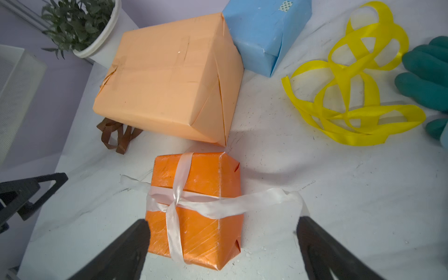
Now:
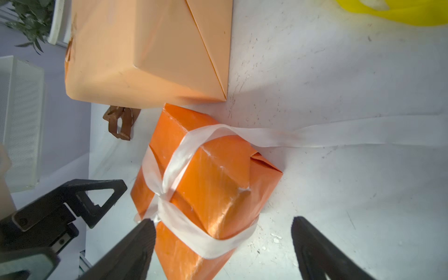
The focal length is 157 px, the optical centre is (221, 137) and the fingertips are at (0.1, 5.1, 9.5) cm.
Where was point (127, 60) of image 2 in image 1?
[183, 119]
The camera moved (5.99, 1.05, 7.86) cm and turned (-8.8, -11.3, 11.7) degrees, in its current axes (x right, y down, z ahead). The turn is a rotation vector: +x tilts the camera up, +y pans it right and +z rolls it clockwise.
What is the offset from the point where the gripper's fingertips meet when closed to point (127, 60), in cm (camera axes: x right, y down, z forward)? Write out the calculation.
In image 1: (183, 119)
Lens distortion: small
Without the rotation = (183, 119) rotated by (8.8, 11.3, -11.7) degrees = (209, 100)
Parallax in x = 209 - 127 = 82 px
Pixels from centre = 209 - 221 = -12 px
Depth = (focal length × move right - pixels from centre × move ahead) / parallax = (157 × 5.99 - (-12) × 7.86) / 82 = (940.43 - (-94.32)) / 82 = 1034.75 / 82 = 12.6 cm
Right of the camera ≈ -7.5 cm
Down from the camera ≈ -5.7 cm
From the fingertips = (right, down, depth) - fingertips = (-7.5, -5.7, 12.6) - (0.1, 5.1, 9.5) = (-7.6, -10.8, 3.1) cm
Is that point where the fingertips would close? no
